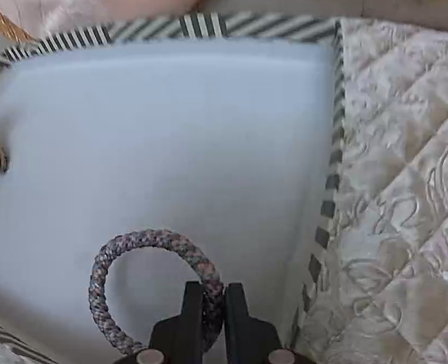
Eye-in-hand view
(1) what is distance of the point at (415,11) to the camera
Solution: 22.9 cm
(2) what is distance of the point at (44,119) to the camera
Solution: 24.5 cm
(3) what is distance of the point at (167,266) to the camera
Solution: 15.4 cm
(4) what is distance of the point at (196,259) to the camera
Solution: 12.0 cm
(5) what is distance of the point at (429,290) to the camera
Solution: 12.6 cm
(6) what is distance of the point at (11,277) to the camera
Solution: 16.8 cm
